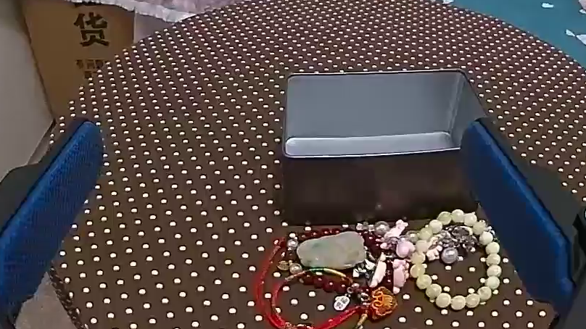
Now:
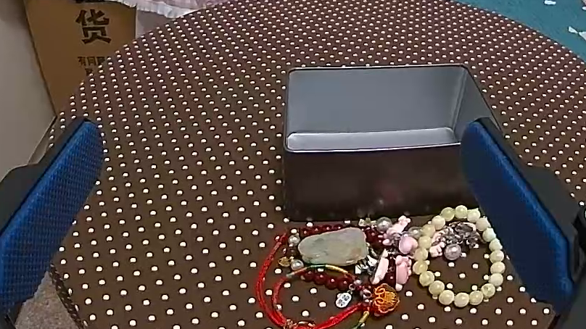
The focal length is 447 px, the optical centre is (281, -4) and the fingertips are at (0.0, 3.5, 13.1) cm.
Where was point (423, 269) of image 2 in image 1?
[421, 272]
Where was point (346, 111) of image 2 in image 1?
[344, 117]
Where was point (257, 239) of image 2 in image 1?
[255, 243]
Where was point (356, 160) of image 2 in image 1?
[355, 165]
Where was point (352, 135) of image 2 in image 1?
[350, 140]
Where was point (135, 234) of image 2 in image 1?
[135, 238]
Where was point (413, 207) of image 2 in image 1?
[411, 211]
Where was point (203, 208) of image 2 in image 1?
[202, 212]
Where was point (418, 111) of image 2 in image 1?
[416, 116]
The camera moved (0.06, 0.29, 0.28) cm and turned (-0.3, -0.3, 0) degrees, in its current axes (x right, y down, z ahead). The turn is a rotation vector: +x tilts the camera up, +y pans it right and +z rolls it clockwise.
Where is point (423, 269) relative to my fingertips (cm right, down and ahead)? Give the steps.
Match in image 1: (421, 272)
Lens distortion: too large to triangulate
Depth by eye ≈ 22.6 cm
Right of the camera ≈ 8.7 cm
Down from the camera ≈ 16.7 cm
Offset = (right, down, depth) - fingertips = (8.7, 16.7, 22.6) - (0.0, 3.5, 13.1) = (8.7, 13.2, 9.5) cm
Is that point where the fingertips would close? no
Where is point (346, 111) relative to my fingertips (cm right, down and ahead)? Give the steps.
Match in image 1: (344, 117)
Lens distortion: small
Without the rotation = (344, 117) rotated by (0.3, 0.3, 0) degrees = (346, 115)
Shift in y = 115 - 111 = 4 px, too small to triangulate
Depth by eye ≈ 35.0 cm
Right of the camera ≈ 5.2 cm
Down from the camera ≈ 9.3 cm
Offset = (right, down, depth) - fingertips = (5.2, 9.3, 35.0) - (0.0, 3.5, 13.1) = (5.2, 5.8, 21.9) cm
Is that point where the fingertips would close? no
